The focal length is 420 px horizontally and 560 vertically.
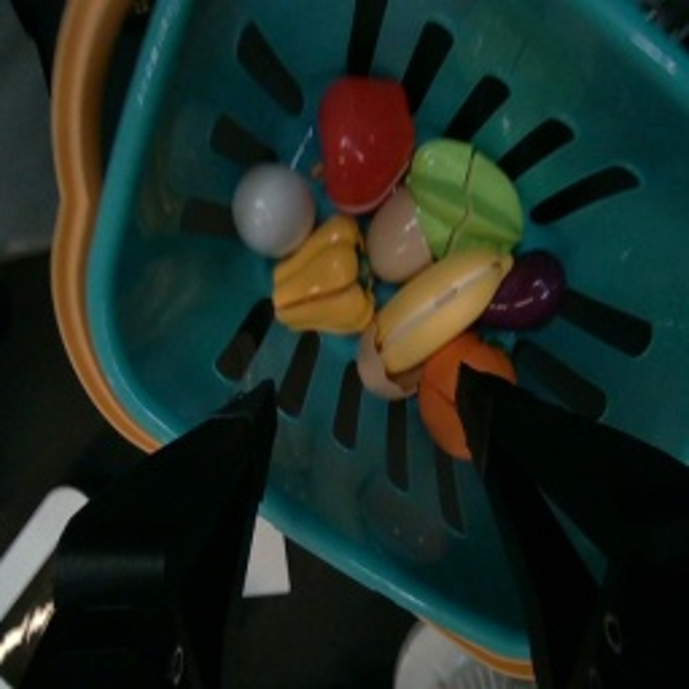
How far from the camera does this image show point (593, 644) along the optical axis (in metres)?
0.081

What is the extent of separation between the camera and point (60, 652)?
6.6 cm

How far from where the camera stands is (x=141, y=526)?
73 millimetres

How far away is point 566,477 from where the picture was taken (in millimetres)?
86

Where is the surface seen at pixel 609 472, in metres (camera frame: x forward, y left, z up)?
(0.080, -0.050, -0.019)

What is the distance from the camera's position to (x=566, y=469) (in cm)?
8.6

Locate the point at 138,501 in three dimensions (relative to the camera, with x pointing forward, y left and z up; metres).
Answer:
(0.079, 0.039, -0.022)

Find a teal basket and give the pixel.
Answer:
(162, 109)

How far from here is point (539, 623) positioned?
0.330 ft

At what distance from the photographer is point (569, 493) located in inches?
3.35

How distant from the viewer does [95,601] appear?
70mm

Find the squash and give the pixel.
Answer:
(440, 305)
